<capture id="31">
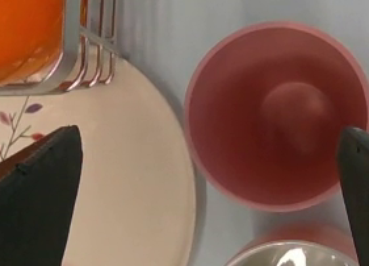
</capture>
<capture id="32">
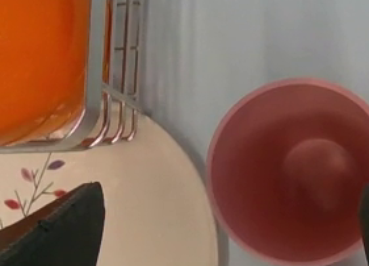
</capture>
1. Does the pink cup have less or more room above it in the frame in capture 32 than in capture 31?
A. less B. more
B
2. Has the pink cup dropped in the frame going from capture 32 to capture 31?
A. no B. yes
A
